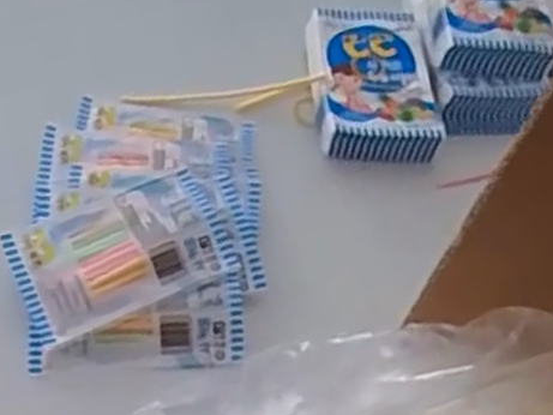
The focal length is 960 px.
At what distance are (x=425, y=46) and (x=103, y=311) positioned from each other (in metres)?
0.287

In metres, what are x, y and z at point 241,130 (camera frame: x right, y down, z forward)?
(-0.021, -0.046, 0.565)

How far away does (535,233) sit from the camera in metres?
0.381

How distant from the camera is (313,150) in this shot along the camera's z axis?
577 millimetres

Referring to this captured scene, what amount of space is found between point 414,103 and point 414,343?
7.91 inches

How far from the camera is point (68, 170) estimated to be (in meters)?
0.515

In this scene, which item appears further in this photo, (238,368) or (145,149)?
(145,149)

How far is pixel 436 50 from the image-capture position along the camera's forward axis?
1.967 ft

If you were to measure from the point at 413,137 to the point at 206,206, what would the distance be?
0.144 m

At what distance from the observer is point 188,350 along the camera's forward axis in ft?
1.541

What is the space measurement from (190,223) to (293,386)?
0.094 metres

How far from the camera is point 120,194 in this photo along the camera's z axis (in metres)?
0.497

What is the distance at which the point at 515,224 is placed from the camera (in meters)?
0.380

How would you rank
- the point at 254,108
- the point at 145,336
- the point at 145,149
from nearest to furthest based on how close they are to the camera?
the point at 145,336
the point at 145,149
the point at 254,108

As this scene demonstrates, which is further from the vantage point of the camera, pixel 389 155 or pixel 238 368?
pixel 389 155

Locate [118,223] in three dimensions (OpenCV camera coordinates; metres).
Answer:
(-0.081, 0.008, 0.487)

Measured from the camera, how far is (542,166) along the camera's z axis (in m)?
0.355

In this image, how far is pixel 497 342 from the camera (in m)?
0.406

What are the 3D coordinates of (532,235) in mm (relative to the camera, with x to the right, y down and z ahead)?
(97, 10, 382)

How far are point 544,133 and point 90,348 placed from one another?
9.27 inches

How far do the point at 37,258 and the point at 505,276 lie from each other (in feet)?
0.719

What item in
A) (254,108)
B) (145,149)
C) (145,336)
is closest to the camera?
(145,336)
